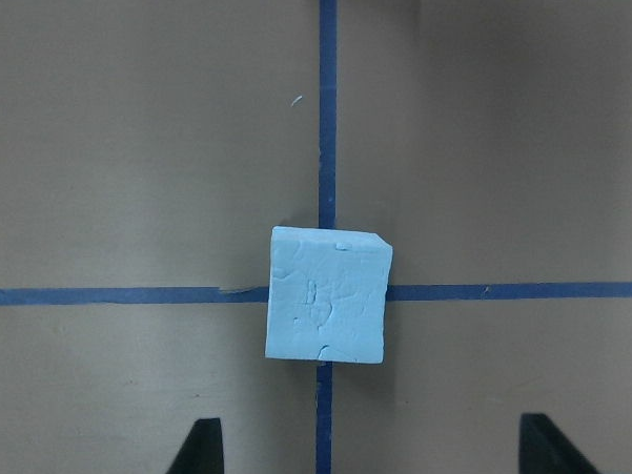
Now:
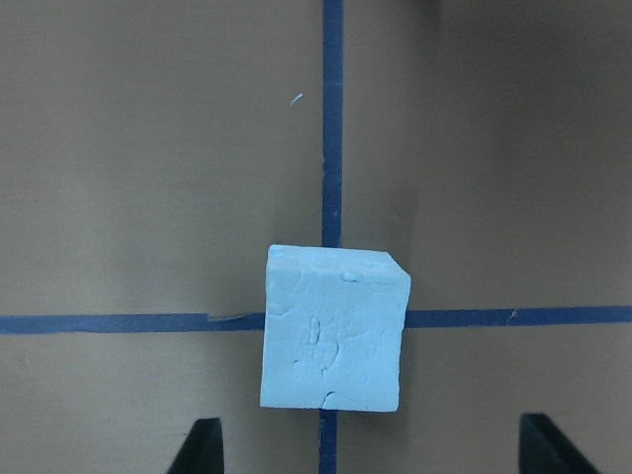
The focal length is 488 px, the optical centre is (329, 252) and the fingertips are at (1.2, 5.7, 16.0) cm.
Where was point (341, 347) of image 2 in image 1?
[334, 306]
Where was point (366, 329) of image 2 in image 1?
[355, 291]
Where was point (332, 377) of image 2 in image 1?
[326, 333]
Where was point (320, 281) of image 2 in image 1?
[316, 249]
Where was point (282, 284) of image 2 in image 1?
[284, 251]
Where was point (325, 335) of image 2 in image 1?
[320, 296]
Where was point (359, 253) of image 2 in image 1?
[350, 233]
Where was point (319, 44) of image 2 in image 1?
[316, 54]
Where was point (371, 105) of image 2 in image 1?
[361, 106]
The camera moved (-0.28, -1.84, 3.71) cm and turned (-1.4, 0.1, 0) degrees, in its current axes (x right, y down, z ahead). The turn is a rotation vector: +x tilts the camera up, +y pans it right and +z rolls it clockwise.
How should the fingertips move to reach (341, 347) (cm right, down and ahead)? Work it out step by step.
Same point in image 1: (334, 306)
Lens distortion: small
Without the rotation = (334, 306) rotated by (1.4, -0.1, 0) degrees = (333, 294)
Parallax in y = 294 - 347 = -53 px
Pixels from centre = 294 - 252 = 42 px
Depth = (focal length * move down - pixels from centre * move ahead) / parallax = (488 * (-1.84) - 42 * 3.71) / (-53) = (-897.92 - 155.82) / (-53) = -1053.74 / (-53) = 19.9 cm
Right of the camera = (x - centre x) * depth / focal length = (341 - 329) * 19.9 / 488 = 0.5 cm
Down from the camera = (y - centre y) * depth / focal length = (347 - 252) * 19.9 / 488 = 3.9 cm
From the fingertips = (right, down, depth) - fingertips = (0.5, 3.9, 19.9) - (1.2, 5.7, 16.0) = (-0.7, -1.8, 3.9) cm
If I closed now, would that point be between the fingertips? no
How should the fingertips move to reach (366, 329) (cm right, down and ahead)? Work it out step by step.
Same point in image 1: (355, 291)
Lens distortion: small
Without the rotation = (355, 291) rotated by (1.4, -0.1, 0) degrees = (354, 279)
Parallax in y = 279 - 329 = -50 px
Pixels from centre = 279 - 252 = 27 px
Depth = (focal length * move down - pixels from centre * move ahead) / parallax = (488 * (-1.84) - 27 * 3.71) / (-50) = (-897.92 - 100.17) / (-50) = -998.09 / (-50) = 20.0 cm
Right of the camera = (x - centre x) * depth / focal length = (366 - 329) * 20.0 / 488 = 1.5 cm
Down from the camera = (y - centre y) * depth / focal length = (329 - 252) * 20.0 / 488 = 3.2 cm
From the fingertips = (right, down, depth) - fingertips = (1.5, 3.2, 20.0) - (1.2, 5.7, 16.0) = (0.3, -2.5, 4.0) cm
If I closed now, would that point be between the fingertips? no
